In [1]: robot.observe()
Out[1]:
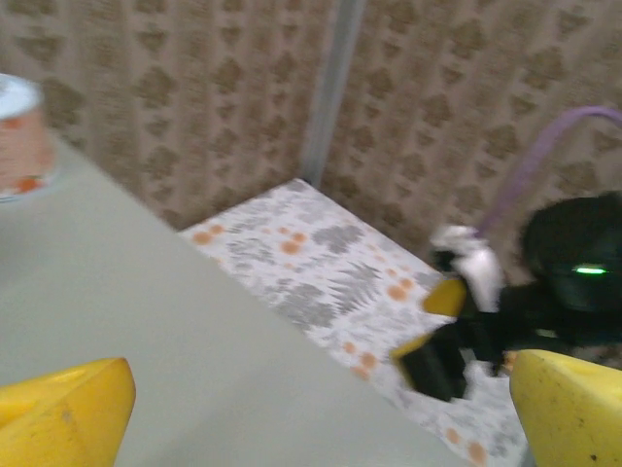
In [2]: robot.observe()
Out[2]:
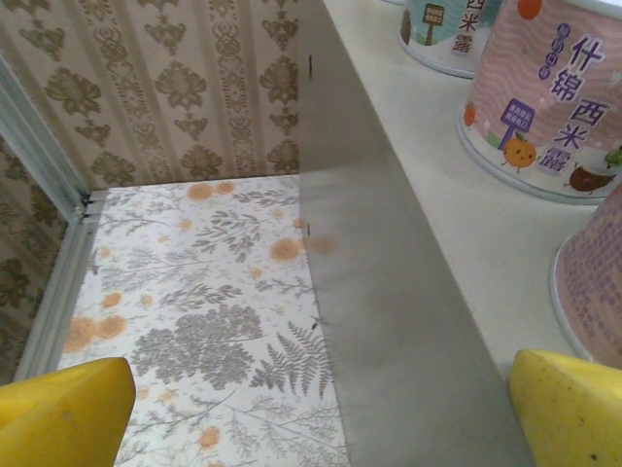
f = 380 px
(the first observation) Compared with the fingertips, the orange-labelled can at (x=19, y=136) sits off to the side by 202 mm to the left.
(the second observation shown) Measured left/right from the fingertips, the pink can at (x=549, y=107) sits 71 mm to the right.
